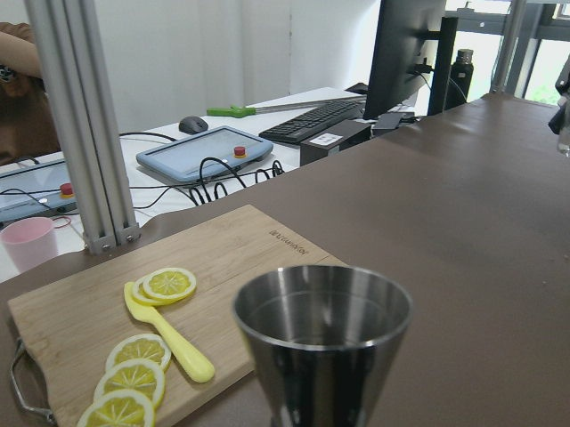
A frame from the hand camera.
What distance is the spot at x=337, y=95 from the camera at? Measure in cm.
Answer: 157.9 centimeters.
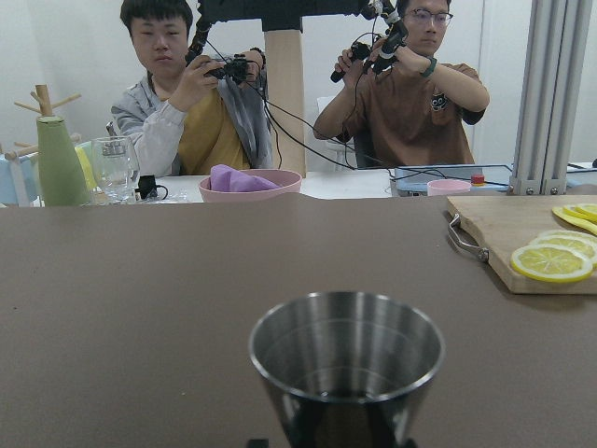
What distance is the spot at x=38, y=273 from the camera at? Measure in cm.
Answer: 43.7 centimeters.
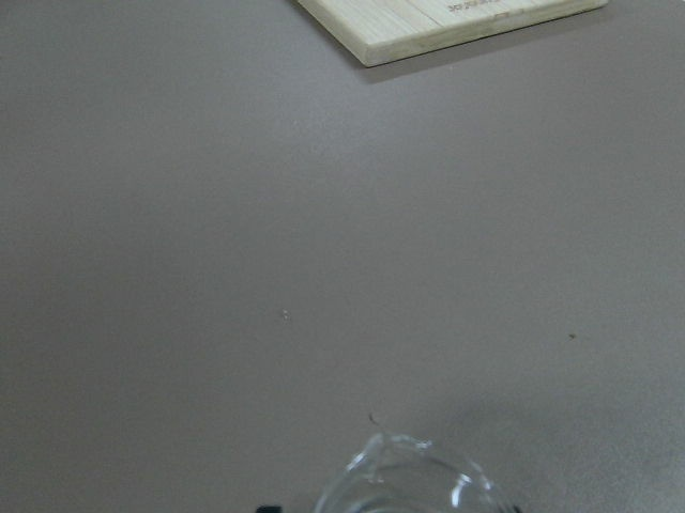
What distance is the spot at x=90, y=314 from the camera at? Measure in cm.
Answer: 21.9 centimeters.
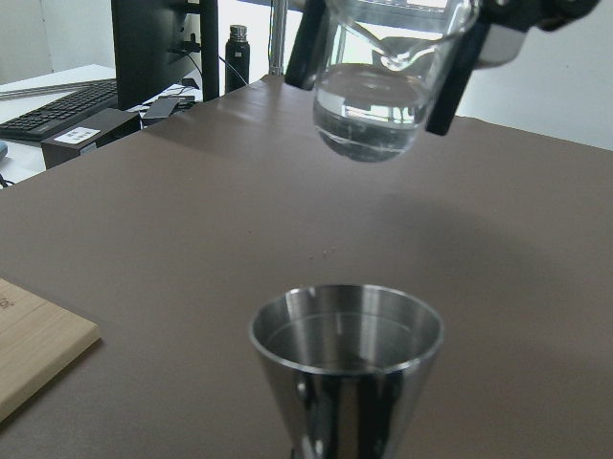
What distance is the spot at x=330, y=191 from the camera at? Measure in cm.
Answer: 72.5 centimeters.
